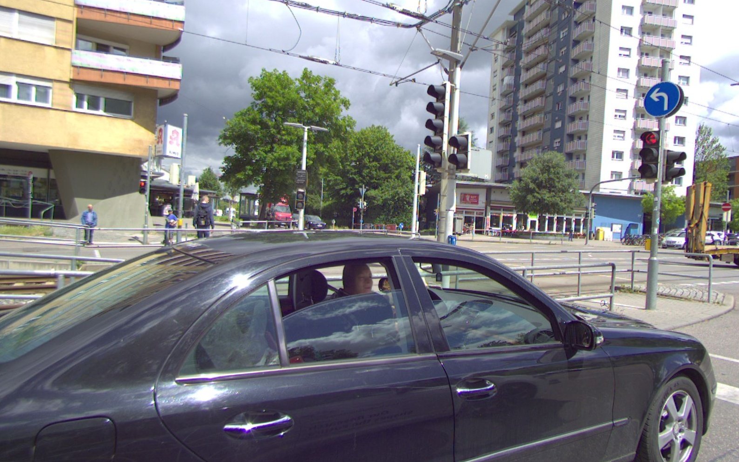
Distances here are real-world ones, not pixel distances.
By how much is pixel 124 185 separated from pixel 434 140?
21542mm

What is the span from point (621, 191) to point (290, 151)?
48.2 metres

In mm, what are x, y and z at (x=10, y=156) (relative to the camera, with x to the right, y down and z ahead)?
(-18674, -3717, 23788)

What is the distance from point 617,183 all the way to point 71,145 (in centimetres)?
6469

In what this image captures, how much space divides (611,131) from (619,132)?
1103mm

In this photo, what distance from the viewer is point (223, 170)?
30625 millimetres

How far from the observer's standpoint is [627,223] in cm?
6027

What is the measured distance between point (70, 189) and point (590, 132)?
64107 millimetres

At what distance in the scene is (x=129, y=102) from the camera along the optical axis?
22.9 meters

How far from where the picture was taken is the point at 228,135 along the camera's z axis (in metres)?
29.7

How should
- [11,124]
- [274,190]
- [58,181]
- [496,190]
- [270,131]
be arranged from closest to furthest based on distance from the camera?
[11,124] < [58,181] < [270,131] < [274,190] < [496,190]

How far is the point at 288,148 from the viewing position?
92.8 feet

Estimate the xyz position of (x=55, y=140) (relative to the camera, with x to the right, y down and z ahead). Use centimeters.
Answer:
(-1470, -409, 2145)

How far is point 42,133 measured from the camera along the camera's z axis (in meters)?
21.2

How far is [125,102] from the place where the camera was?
2380 cm

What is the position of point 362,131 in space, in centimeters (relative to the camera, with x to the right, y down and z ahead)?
(-93, -1337, 6418)

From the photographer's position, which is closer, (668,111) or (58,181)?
(668,111)

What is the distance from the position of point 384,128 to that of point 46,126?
48.6m

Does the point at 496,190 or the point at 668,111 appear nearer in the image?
the point at 668,111

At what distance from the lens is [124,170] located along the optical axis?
23916 millimetres

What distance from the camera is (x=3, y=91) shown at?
20759 millimetres

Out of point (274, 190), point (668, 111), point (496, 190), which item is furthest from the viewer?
point (496, 190)
